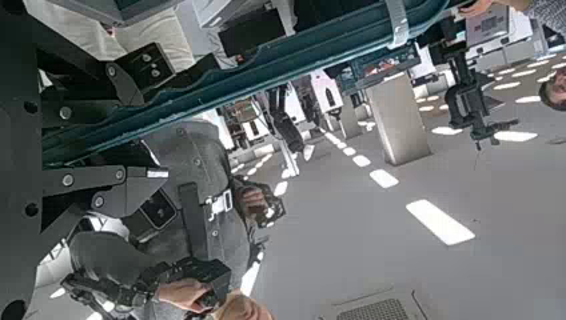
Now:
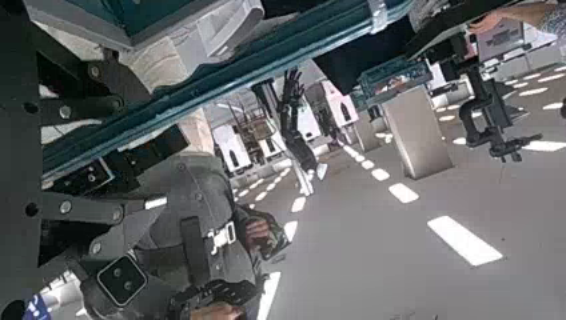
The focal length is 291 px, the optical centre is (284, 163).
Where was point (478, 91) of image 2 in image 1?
[463, 75]
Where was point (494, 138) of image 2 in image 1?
[476, 121]
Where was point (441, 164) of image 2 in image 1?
[420, 151]
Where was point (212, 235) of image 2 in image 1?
[210, 202]
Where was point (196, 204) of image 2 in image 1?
[195, 170]
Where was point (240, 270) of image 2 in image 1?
[236, 237]
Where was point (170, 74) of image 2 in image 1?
[166, 34]
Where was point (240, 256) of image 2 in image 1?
[236, 224]
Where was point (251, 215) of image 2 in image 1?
[247, 185]
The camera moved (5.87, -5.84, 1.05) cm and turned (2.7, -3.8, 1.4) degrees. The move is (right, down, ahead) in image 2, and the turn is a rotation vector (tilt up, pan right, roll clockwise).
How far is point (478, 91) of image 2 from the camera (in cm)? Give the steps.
Match in image 1: (463, 75)
Lens distortion: small
With the camera's turn undone = (463, 75) rotated by (-2.7, 3.8, -1.4) degrees = (486, 82)
Shift in y = 82 - 91 = -9 px, too small to triangulate
Depth by eye ≈ 181.1 cm
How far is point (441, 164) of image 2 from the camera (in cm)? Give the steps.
Match in image 1: (420, 151)
Lens distortion: small
With the camera's turn undone = (420, 151) rotated by (-2.7, 3.8, -1.4) degrees = (444, 161)
Shift in x = 444 - 441 = 3 px, too small to triangulate
Depth by eye ≈ 579.5 cm
